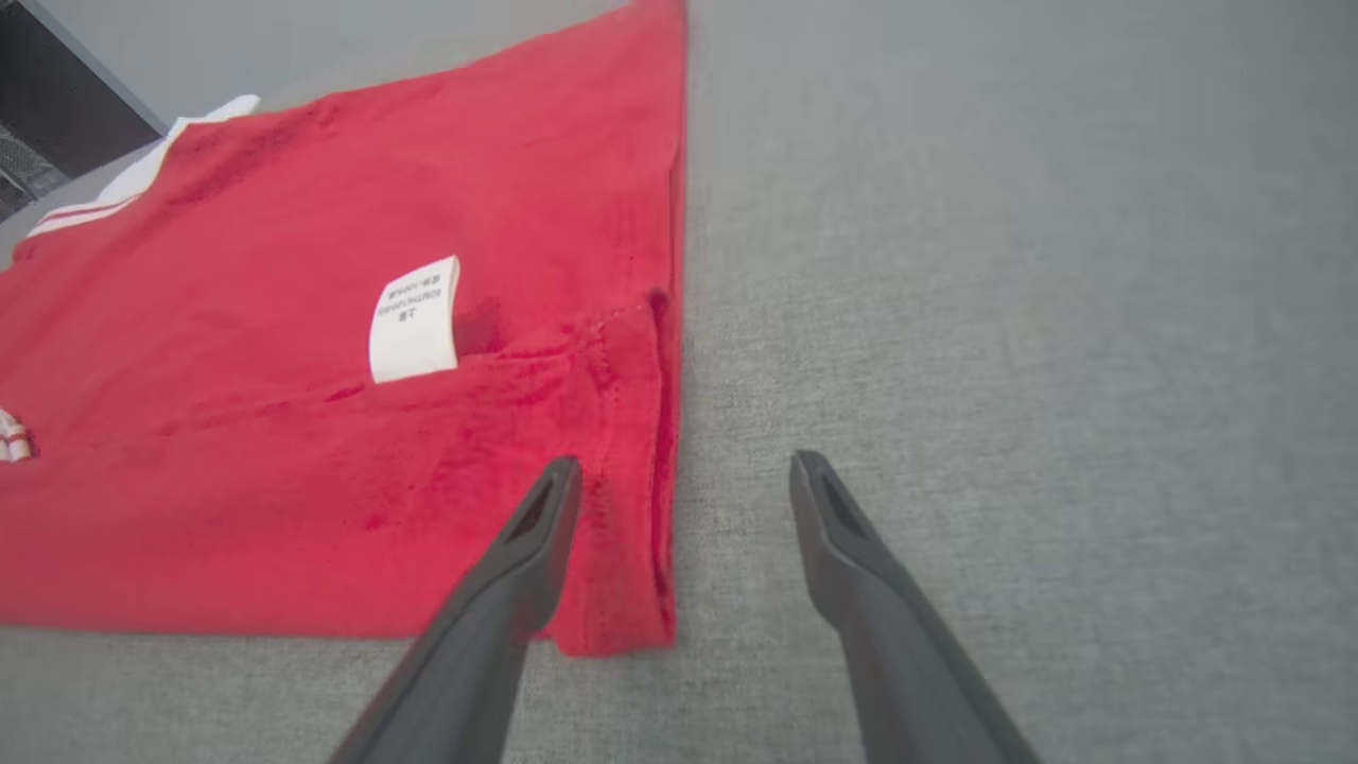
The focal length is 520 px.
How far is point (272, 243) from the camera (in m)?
0.211
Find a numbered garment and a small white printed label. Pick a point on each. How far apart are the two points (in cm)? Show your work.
Numbered garment: at (251, 495), depth ≈ 14.8 cm
Small white printed label: at (412, 351), depth ≈ 13.8 cm
Offset in the image plane ≈ 6.5 cm
Depth offset = 14.8 − 13.8 = 1.0 cm
Distance = √(offset in the image plane² + depth offset²) = √(6.5² + 1.0²) = 6.6 cm
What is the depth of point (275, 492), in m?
0.146
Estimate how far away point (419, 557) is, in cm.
13.1
